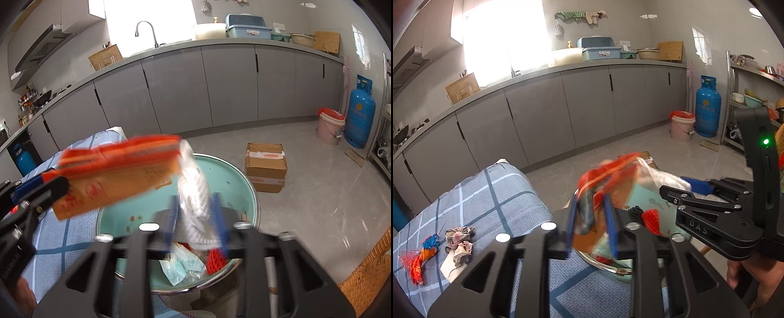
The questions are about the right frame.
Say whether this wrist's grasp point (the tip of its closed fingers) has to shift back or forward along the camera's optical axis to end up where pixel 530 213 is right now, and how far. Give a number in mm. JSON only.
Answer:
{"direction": "forward", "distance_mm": 107}

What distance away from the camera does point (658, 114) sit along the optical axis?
1510 mm

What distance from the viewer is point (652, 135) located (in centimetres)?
147.1

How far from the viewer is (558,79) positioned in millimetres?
961

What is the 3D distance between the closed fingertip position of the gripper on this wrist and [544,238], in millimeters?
68

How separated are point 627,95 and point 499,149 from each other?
1179 mm

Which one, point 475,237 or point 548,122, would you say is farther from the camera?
point 548,122

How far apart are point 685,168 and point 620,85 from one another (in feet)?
2.854

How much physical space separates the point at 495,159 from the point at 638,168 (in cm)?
114.5

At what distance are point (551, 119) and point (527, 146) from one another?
11.12 inches

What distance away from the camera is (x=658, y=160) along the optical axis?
1117mm

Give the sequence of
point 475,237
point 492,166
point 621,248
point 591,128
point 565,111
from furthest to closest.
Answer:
point 591,128 → point 565,111 → point 492,166 → point 475,237 → point 621,248

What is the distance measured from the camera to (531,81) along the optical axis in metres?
0.889

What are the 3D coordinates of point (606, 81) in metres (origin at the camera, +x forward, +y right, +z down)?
(1.110, 0.142, -0.647)

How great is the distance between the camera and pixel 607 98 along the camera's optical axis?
118.7 cm

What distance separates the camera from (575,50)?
36.05 inches

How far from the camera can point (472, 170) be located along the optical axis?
3.151ft

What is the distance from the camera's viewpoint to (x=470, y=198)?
284 millimetres

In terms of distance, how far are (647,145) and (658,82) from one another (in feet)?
2.329

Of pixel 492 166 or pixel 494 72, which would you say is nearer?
pixel 492 166

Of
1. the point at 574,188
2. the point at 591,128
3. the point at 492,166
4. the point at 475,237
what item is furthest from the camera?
the point at 591,128

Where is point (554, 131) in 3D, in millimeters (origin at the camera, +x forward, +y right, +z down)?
(1137, -267, -229)

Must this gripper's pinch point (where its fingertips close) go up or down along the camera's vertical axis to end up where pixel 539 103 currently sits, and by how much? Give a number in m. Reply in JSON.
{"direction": "up", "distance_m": 0.445}

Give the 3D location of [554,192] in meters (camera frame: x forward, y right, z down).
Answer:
(1.006, -0.232, 0.217)

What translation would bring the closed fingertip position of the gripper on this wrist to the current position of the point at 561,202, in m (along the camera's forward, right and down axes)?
(0.791, -0.171, 0.230)

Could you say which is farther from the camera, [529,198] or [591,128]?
[591,128]

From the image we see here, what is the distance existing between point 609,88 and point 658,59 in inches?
31.48
